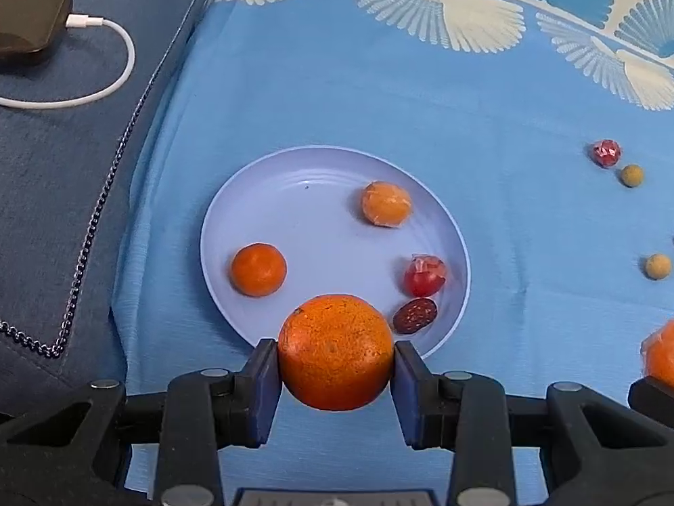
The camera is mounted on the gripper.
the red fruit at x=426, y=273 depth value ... 36.5 centimetres
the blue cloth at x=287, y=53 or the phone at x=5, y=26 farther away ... The blue cloth
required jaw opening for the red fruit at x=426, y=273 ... 3.2 centimetres
